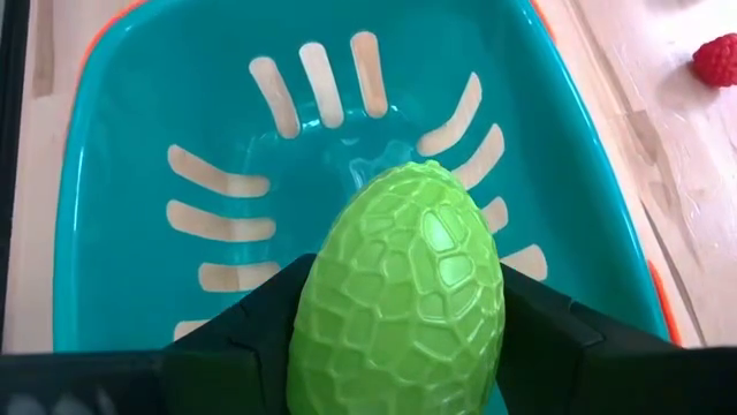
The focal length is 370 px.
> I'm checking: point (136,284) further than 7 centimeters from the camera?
yes
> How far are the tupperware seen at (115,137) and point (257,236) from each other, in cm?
approx. 9.1 centimeters
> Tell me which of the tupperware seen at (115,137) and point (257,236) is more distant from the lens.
point (257,236)
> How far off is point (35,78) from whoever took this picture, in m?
approx. 0.262 meters
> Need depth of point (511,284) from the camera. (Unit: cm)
approx. 8.5 centimeters
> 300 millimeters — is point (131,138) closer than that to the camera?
yes
